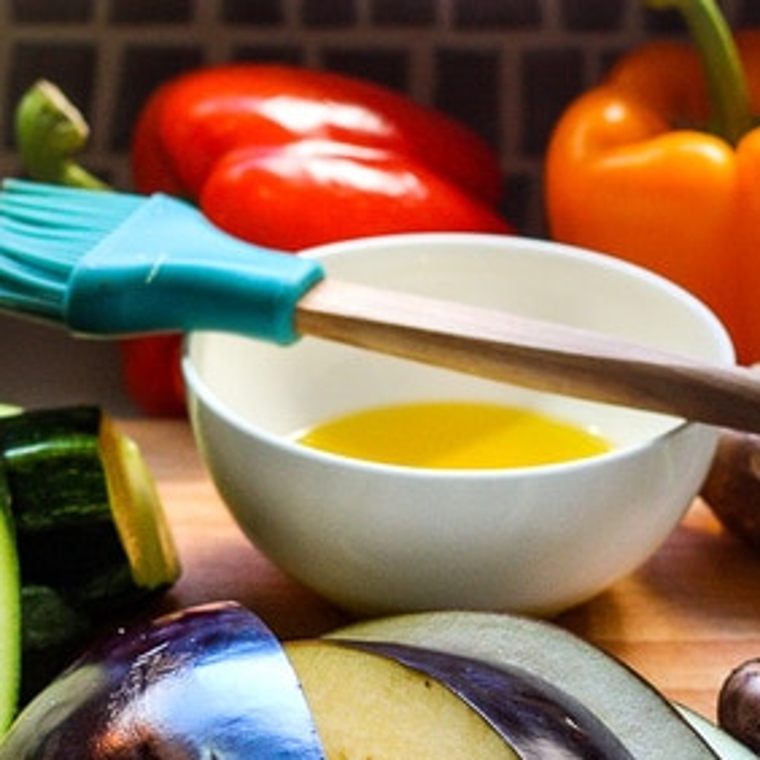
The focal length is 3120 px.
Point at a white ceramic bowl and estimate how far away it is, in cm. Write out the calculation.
Pixel: (451, 510)
Edges: (208, 462), (710, 429)
Apparent size = sqrt((710 - 208)^2 + (462 - 429)^2) = 503 px
Actual size ≈ 10.0 cm
Depth = focal length * actual size / apparent size = 3120 * 10.0 / 503 = 62.0 cm
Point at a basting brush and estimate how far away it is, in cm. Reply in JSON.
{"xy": [580, 365], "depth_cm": 59.6}
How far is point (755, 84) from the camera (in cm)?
73.8
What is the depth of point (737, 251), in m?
0.72
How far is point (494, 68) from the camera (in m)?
0.76
